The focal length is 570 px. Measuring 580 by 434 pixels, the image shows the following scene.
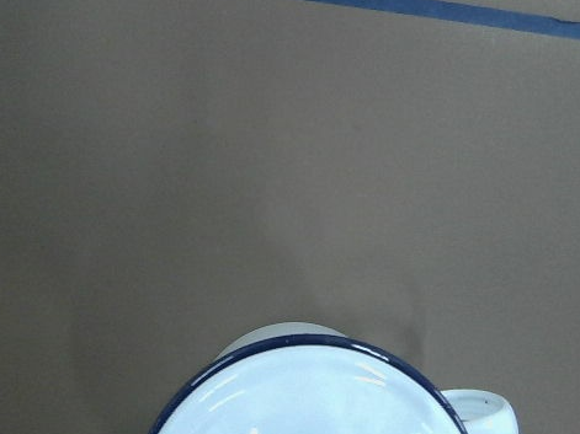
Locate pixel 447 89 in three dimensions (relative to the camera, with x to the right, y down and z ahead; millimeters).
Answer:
(80, -65, 291)

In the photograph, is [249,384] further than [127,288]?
No

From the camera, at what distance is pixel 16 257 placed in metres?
0.276

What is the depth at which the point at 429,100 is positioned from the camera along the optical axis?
0.290 meters

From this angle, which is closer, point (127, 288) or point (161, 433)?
point (161, 433)

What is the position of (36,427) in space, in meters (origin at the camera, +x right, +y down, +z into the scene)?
(-0.120, 0.100, 0.270)

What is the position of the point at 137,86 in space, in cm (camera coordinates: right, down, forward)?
(-7.6, -6.5, 28.4)

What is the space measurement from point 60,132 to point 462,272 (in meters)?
0.210

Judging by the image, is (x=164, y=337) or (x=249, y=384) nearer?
(x=249, y=384)

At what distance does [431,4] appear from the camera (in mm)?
293

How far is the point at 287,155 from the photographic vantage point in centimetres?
28.5

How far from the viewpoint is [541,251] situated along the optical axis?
28.7 centimetres

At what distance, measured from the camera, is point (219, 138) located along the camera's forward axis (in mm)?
284

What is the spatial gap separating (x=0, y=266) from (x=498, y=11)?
0.915ft

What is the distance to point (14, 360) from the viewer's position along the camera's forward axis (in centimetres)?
27.2

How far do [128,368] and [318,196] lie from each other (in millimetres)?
124

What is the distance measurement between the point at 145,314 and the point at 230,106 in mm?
110

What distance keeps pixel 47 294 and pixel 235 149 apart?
0.376ft

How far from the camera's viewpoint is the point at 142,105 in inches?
11.17

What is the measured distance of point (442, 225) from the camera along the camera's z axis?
0.938 ft
